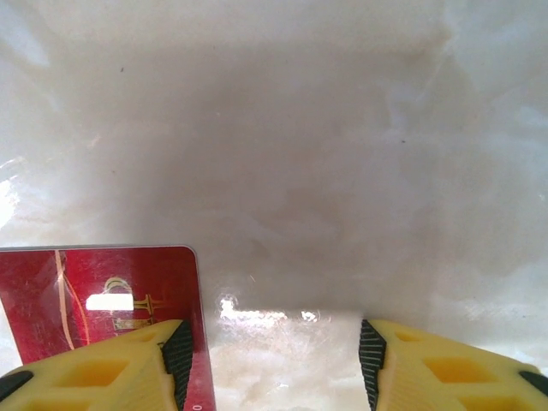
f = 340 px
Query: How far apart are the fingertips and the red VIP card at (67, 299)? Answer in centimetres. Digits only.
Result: 5.8
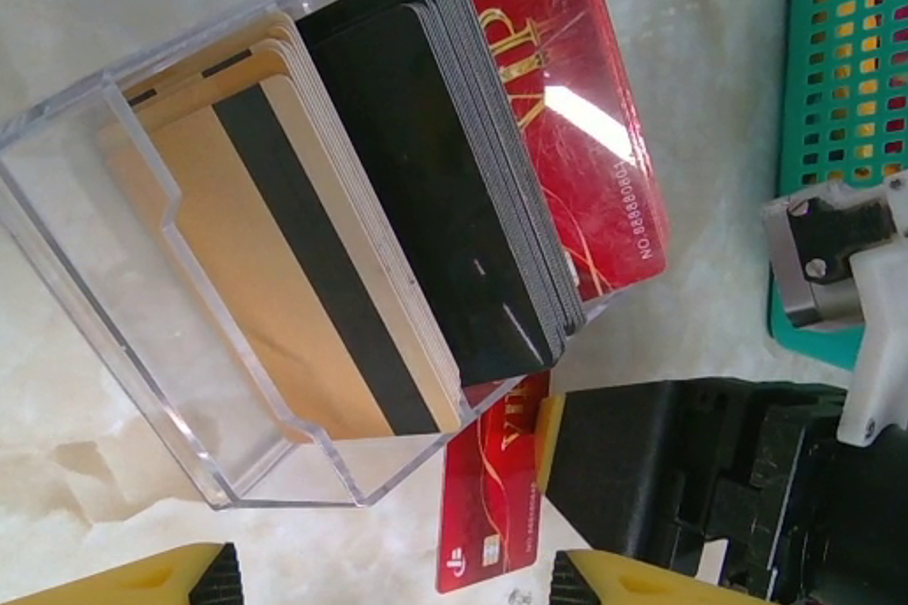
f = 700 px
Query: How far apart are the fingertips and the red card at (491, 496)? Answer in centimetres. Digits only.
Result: 16.4
